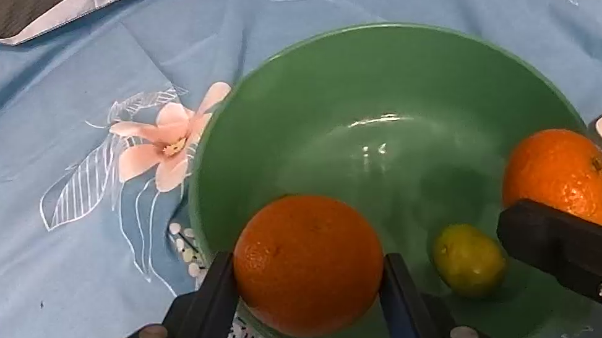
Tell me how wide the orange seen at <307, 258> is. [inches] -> 1.7 inches
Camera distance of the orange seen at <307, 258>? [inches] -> 3.9 inches
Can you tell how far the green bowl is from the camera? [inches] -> 10.3 inches
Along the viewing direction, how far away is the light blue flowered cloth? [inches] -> 10.3 inches
